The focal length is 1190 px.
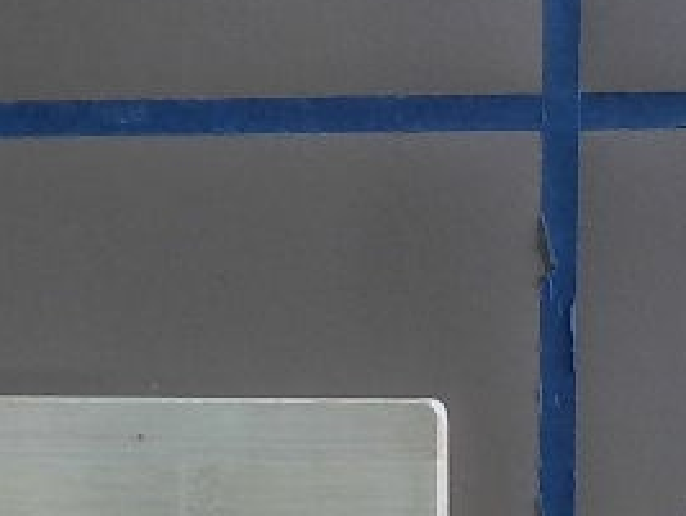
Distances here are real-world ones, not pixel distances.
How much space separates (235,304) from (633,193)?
0.379 feet

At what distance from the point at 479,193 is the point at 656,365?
0.224ft

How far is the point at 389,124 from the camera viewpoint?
1.106ft

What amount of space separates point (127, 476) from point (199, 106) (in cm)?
10.5

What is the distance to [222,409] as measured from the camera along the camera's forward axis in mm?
328

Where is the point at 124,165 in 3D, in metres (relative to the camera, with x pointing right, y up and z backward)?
(-0.061, 0.025, -0.354)

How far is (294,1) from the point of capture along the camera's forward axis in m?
0.346

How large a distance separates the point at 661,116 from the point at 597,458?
0.095 metres

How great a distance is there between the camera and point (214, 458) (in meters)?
0.327

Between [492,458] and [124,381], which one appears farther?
[124,381]

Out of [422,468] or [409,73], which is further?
[409,73]

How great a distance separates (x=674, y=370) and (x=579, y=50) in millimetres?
92

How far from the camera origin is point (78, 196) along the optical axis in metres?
0.357

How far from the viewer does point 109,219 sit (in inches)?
13.93

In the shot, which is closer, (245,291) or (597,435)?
(597,435)

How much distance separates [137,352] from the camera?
349 mm

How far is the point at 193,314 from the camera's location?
346 millimetres

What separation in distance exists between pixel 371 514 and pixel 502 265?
77 mm

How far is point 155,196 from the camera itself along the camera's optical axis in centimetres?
35.1

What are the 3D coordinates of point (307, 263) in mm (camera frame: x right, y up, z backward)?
(-10, -2, -339)

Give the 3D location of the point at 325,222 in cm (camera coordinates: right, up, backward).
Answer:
(-0.5, 1.0, -33.9)
